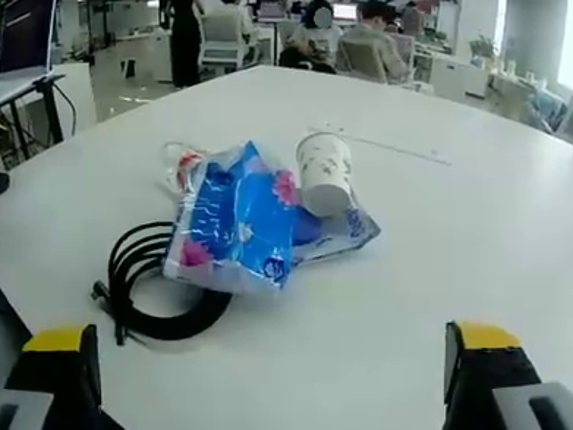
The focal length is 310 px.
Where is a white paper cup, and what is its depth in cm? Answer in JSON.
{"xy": [326, 163], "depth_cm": 33.7}
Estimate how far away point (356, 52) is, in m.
2.031
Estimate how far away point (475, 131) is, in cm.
68.8
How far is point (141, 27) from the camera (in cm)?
480.1
